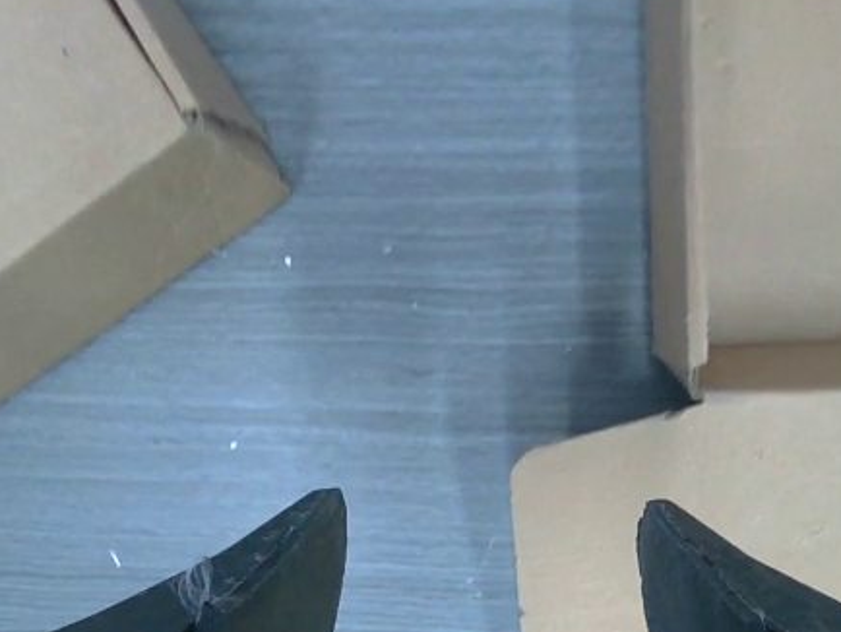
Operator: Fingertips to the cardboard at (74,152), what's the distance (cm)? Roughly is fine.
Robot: Around 16 centimetres.
